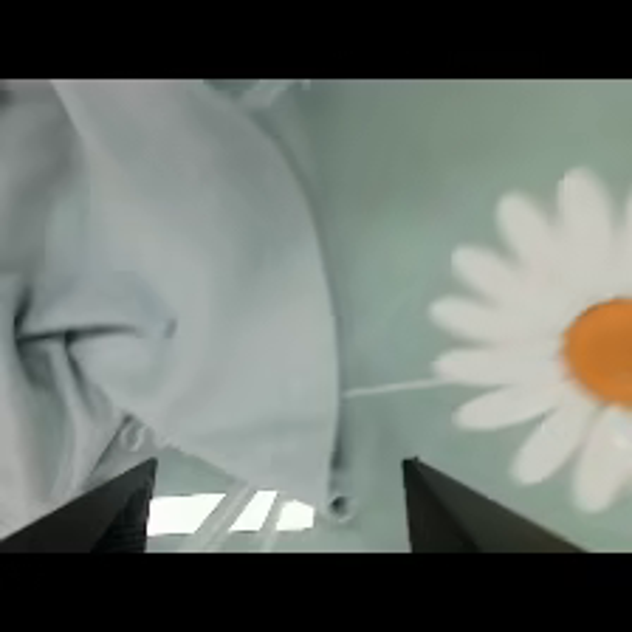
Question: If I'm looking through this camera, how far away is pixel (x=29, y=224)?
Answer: The z-distance from the camera to pixel (x=29, y=224) is 0.277 metres.

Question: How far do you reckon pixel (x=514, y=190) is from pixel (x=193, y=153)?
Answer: The real-world distance between pixel (x=514, y=190) and pixel (x=193, y=153) is approximately 0.114 metres.

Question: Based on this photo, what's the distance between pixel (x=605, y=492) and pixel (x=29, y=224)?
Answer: The direct distance between pixel (x=605, y=492) and pixel (x=29, y=224) works out to 0.250 metres.

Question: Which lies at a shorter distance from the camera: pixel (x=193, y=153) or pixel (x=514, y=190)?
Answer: Comparing how far pixel (x=193, y=153) and pixel (x=514, y=190) are from the camera, the nearer is pixel (x=514, y=190).

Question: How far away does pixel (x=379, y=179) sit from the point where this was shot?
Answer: Looking through the camera, pixel (x=379, y=179) is about 0.220 metres away.

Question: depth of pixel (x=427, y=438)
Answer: The camera sees pixel (x=427, y=438) at a depth of 0.252 metres.

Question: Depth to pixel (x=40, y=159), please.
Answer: Looking through the camera, pixel (x=40, y=159) is about 0.267 metres away.

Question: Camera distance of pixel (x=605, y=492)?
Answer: Pixel (x=605, y=492) has a depth from the camera of 0.231 metres.

